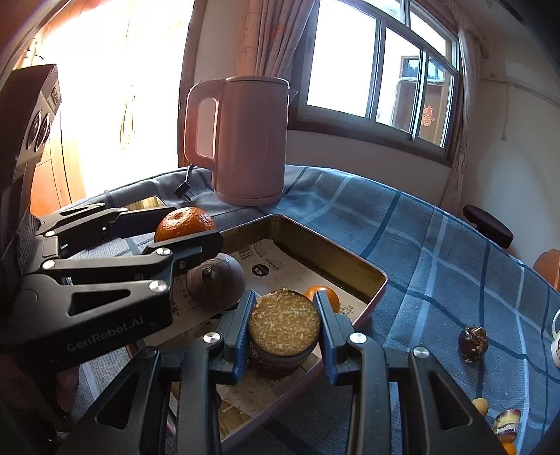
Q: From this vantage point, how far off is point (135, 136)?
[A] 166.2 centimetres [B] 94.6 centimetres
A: [B] 94.6 centimetres
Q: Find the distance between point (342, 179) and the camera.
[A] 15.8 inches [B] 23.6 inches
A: [A] 15.8 inches
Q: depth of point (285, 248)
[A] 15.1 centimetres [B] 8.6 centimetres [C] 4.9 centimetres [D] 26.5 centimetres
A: [D] 26.5 centimetres
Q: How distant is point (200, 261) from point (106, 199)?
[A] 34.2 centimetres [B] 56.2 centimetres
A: [A] 34.2 centimetres
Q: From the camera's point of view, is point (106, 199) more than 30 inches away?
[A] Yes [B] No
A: [B] No
